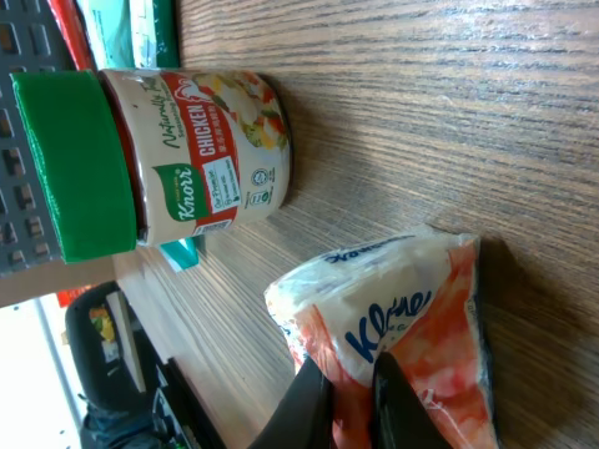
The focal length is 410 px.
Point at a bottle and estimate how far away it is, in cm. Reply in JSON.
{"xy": [160, 144], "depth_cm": 13.0}
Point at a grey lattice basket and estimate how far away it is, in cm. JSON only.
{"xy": [10, 38], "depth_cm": 35.7}
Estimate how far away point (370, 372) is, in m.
0.082
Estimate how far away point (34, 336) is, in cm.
229.3
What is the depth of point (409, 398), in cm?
6.9
